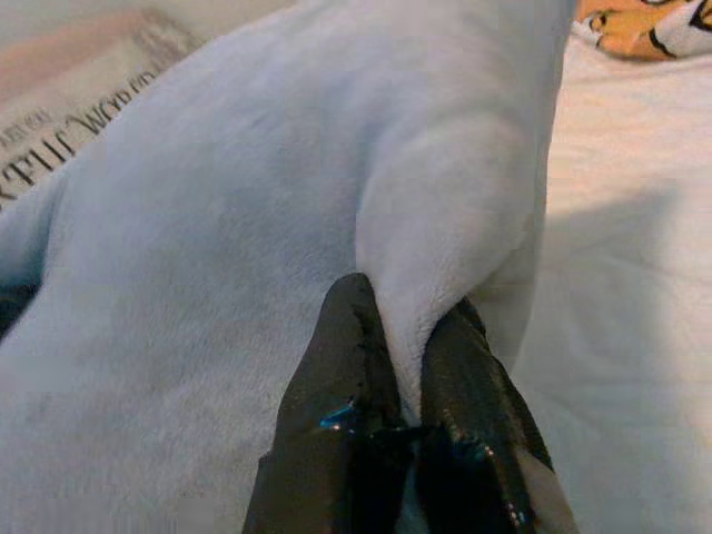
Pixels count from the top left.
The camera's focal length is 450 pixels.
How far away from the viewer does the spot at pixel (x=72, y=362) sit in cm? Just the number.
10.2
How far do you reckon the spot at pixel (x=581, y=435) is from the spot at pixel (x=461, y=225) in cm? Just the number.
22.6
What distance is the spot at pixel (x=461, y=225) from the camera at in cm? Just the number.
7.7
Which of the spot at pixel (x=581, y=435) and the spot at pixel (x=174, y=166) is the camera farther from?
spot at pixel (x=581, y=435)
From the viewpoint of this shot, is the spot at pixel (x=474, y=216) under 20 centimetres away? Write 1 for yes and 0 for no.
1
Measure the spot at pixel (x=72, y=362) to the spot at pixel (x=174, y=166), straight line. Use cm. Just the number.
5.5
